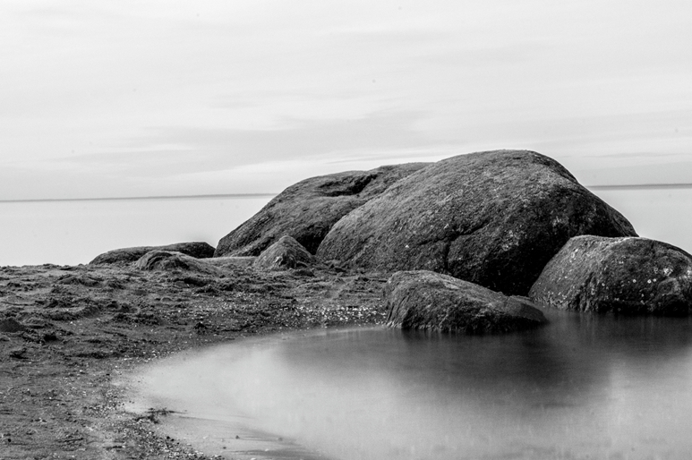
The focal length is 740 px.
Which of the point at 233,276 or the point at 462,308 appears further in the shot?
the point at 233,276

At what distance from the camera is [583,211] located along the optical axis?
1592cm

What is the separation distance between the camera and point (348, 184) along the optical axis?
2284 cm

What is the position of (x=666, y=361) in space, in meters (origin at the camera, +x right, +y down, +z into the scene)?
(4.35, 1.78, 10.01)

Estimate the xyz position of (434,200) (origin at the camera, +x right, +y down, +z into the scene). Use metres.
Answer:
(2.05, -0.69, 17.16)

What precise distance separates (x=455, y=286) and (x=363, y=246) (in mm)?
5320

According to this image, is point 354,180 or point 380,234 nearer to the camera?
point 380,234

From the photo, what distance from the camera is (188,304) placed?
13.1m

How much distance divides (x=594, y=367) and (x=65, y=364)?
22.3 feet

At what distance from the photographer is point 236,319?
1267 centimetres

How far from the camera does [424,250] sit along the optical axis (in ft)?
53.2

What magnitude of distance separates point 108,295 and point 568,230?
9229mm

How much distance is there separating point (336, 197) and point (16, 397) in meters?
14.6

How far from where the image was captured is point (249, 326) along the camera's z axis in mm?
12441

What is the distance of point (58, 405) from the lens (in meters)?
7.56

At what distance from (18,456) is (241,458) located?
1717 mm

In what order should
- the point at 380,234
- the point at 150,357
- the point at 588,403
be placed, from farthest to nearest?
the point at 380,234 → the point at 150,357 → the point at 588,403

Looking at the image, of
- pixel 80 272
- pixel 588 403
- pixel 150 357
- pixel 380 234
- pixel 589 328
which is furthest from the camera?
pixel 380 234

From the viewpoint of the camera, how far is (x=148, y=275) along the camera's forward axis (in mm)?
14626

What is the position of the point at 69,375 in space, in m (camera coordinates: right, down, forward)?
(-3.29, 1.73, 9.00)

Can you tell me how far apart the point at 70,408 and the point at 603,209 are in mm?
12328

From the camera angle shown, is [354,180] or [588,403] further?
[354,180]

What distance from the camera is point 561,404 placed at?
789 centimetres
